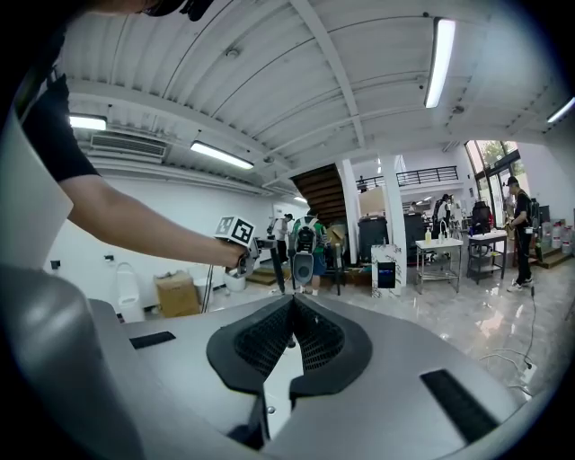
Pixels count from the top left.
I want to know how far pixel (263, 103) is from the camera. Give it in meters.
Answer: Roughly 1.40 m.
I'd like the distance from the camera to pixel (330, 134). Give it in meters.
Answer: It's about 2.17 m away.
does pixel (300, 249) exceed 4.9 m in distance from the camera
Reply YES or NO.
Answer: NO
Estimate the distance between the camera and pixel (408, 249). Give it in meters.
Answer: Estimated at 2.16 m.
Ranking pixel (257, 281) and pixel (293, 109) by distance from the camera, which comes out farther?
Answer: That would be pixel (257, 281).
How far is pixel (357, 279) from me, looking through this camera (meters)?
Answer: Roughly 2.45 m from the viewpoint.
